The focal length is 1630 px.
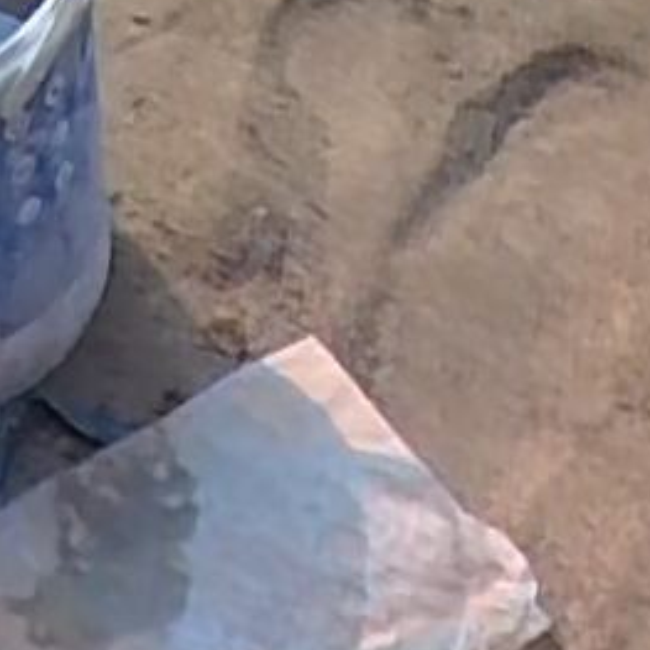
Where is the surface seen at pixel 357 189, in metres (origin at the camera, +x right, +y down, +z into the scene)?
(0.014, -0.060, 0.721)

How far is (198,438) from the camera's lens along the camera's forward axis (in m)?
0.62

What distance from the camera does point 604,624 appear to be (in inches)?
23.87

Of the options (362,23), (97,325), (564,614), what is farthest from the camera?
(362,23)

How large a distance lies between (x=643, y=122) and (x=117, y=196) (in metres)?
0.24

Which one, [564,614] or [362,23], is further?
[362,23]

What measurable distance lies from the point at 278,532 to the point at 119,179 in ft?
0.70

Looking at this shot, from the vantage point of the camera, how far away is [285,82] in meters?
0.75

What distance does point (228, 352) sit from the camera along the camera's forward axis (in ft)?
2.23

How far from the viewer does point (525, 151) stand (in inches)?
29.89

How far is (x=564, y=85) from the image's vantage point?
0.78 meters

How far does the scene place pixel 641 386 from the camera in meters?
0.66

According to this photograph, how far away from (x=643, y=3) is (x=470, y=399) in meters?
0.24

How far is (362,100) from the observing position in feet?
2.47

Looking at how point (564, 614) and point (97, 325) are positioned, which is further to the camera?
point (97, 325)

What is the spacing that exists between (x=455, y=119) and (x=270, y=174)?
9.8cm

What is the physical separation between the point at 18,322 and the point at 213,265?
0.326ft

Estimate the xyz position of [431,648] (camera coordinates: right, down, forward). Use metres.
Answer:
(0.036, 0.109, 0.564)

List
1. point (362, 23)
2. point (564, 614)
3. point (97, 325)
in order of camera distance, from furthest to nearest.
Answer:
point (362, 23)
point (97, 325)
point (564, 614)

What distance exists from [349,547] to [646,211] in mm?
225

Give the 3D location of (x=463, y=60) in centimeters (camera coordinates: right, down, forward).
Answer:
(6.5, -12.5, 76.9)

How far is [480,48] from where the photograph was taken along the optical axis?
78.0 centimetres
